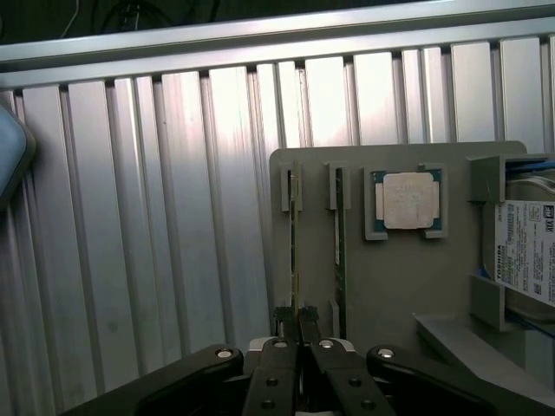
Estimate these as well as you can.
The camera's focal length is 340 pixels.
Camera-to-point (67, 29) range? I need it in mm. Roughly 1147 millimetres.
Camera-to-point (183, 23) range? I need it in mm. Roughly 1123 millimetres.
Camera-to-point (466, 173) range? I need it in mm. Roughly 271 millimetres.
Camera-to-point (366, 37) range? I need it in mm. Roughly 279 millimetres.
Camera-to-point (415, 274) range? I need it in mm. Roughly 277 millimetres.
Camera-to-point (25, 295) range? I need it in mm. Roughly 295 millimetres.
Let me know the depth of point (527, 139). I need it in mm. Around 278 millimetres.
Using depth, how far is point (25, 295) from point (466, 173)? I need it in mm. ~387 millimetres
